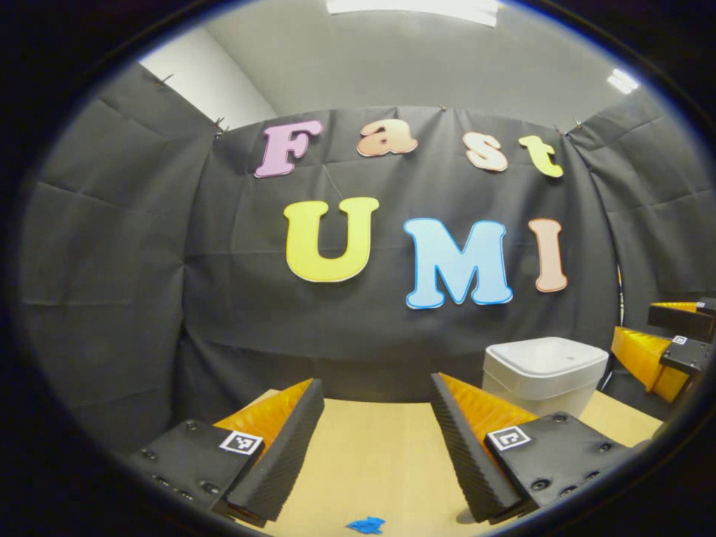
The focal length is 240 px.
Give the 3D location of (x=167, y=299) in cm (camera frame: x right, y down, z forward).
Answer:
(-77.9, 13.4, 73.5)

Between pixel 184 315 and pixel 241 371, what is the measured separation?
0.37m

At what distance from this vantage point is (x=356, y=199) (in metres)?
0.80

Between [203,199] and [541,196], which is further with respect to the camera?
[203,199]

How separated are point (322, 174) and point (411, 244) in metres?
0.45

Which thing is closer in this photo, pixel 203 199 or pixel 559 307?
pixel 559 307

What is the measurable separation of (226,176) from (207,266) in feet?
1.51

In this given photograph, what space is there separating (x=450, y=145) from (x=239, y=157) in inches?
36.16

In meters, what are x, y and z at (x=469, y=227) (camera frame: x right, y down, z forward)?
(0.373, -0.158, 0.729)

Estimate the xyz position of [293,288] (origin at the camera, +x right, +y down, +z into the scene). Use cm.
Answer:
(-21.8, 7.5, 78.1)

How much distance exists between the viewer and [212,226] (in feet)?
2.78

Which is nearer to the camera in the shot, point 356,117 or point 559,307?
point 559,307

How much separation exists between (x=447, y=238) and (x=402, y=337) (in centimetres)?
39.3

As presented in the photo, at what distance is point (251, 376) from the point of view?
29.99 inches

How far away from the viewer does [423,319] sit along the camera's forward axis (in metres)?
0.72

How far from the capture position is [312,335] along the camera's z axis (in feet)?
2.47

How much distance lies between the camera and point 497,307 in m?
0.67

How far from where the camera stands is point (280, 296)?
781mm

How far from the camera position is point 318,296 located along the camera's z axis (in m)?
0.77

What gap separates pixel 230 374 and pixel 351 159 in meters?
1.07

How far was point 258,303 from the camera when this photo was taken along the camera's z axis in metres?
0.79
